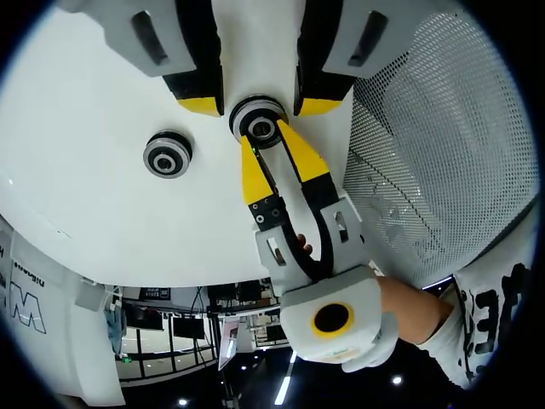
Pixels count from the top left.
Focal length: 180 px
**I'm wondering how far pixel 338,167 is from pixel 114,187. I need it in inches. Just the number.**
10.5

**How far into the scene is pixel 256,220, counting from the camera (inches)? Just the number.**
5.0

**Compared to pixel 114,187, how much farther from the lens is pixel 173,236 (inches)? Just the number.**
4.2

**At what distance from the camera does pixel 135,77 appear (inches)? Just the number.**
3.2

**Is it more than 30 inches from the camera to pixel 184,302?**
yes

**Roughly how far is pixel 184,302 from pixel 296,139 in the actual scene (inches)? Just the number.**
91.2

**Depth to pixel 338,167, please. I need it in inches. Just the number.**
7.7

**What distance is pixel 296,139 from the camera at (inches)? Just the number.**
4.5

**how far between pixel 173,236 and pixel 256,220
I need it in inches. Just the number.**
8.0

